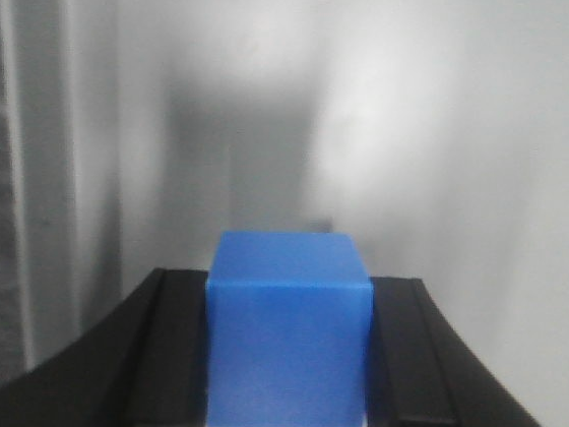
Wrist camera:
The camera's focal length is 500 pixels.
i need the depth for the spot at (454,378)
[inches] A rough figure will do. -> 3
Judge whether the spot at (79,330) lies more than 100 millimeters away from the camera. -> yes
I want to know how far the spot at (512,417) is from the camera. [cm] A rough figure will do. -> 7
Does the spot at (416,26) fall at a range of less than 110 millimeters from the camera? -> no
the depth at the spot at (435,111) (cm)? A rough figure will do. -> 15
